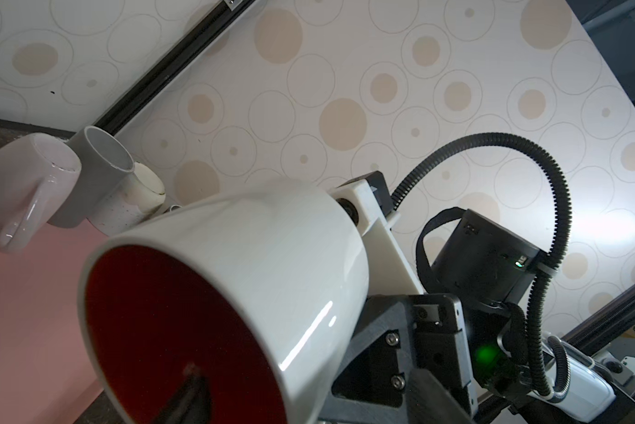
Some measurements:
> Horizontally, is the gripper to the left or right of the pink mug in the frame?
right
> Suppose the gripper extends 100 millimetres forward. Do the fingertips end up short of the point level with the pink mug? Reply YES or NO.
YES
